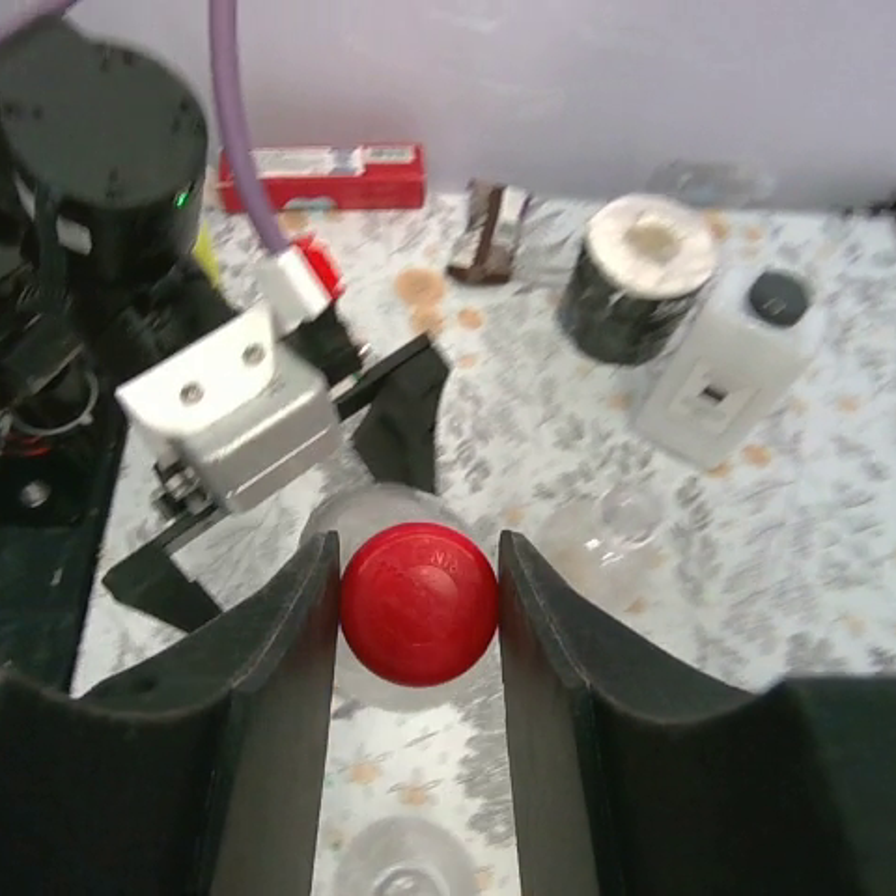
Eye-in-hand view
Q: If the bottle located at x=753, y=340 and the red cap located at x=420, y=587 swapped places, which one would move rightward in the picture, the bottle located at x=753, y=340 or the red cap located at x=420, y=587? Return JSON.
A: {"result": "the red cap"}
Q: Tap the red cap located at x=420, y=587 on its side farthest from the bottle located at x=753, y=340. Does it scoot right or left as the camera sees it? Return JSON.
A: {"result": "right"}
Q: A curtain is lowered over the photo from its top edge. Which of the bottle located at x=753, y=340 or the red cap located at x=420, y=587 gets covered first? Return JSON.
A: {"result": "the bottle"}
